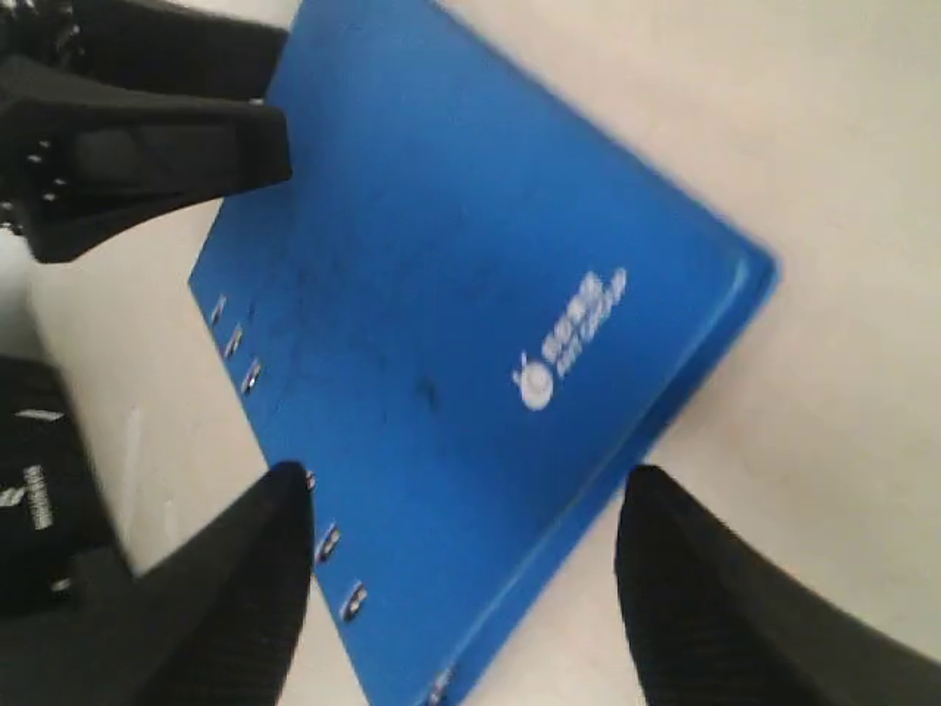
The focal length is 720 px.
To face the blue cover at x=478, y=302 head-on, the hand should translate 0.4 centimetres to the right and 1.7 centimetres up.
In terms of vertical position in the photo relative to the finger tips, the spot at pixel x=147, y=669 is further down.
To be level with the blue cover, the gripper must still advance 5.8 centimetres.
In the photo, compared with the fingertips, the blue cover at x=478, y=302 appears higher.
